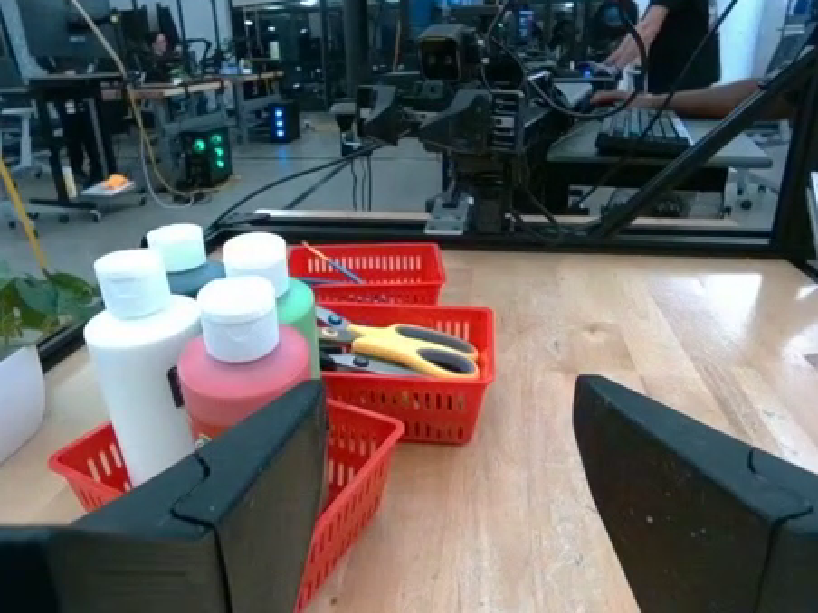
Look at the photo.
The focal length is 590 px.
Relative to the jaws and in their own frame, the red tray at (364,433) is 2.6 cm to the left, 12.9 cm down and 18.4 cm forward.
The green bottle at (252,250) sits 16.7 cm from the gripper's fingertips.
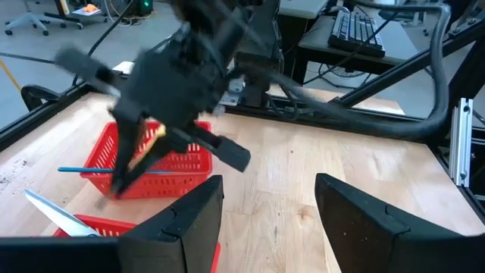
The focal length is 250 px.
Relative to the jaws and in their own frame, the scissors at (71,224) is 17.4 cm to the left, 10.0 cm down and 9.1 cm forward.
